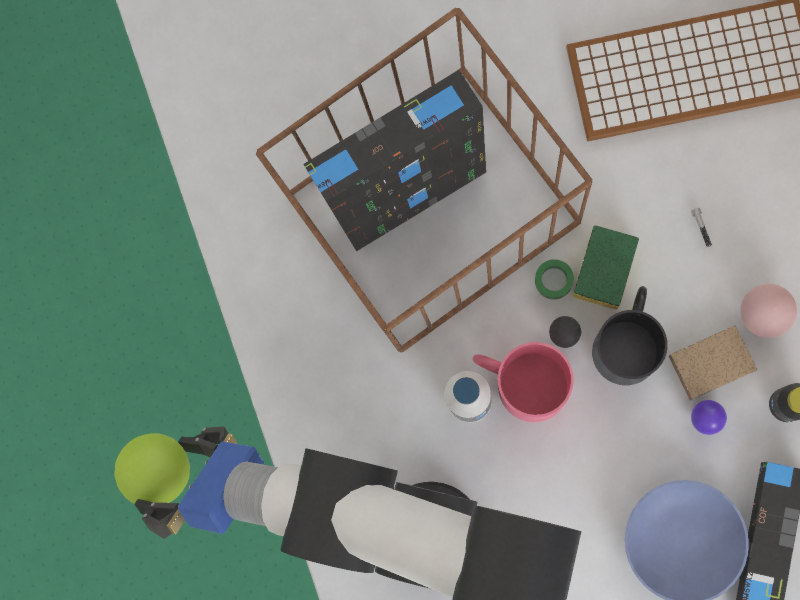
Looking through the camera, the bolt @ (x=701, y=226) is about 1.62 meters away.
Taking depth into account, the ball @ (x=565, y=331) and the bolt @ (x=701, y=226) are 0.22 meters apart.
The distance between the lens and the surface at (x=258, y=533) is 2.40 meters.
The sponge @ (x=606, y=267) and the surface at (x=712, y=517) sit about 0.33 meters from each other.
